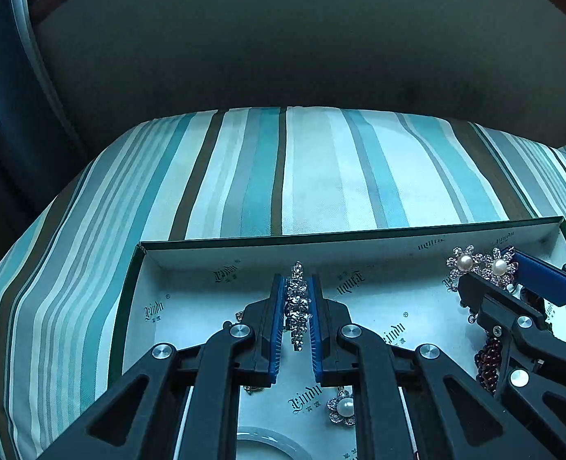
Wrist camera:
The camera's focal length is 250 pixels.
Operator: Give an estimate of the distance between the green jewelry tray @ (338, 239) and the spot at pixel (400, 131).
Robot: 18.9 centimeters
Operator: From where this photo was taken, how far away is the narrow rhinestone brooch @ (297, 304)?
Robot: 11.6 centimeters
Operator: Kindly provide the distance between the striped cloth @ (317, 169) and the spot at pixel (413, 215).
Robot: 9.0 centimeters
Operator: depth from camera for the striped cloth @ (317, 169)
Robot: 21.2 centimeters
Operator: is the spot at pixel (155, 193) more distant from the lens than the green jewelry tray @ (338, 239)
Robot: yes
